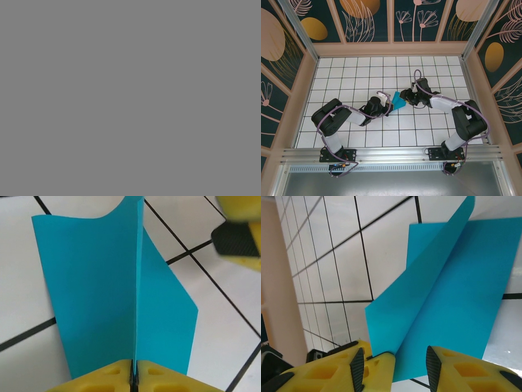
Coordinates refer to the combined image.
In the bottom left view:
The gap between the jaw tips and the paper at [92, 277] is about 7.4 cm.
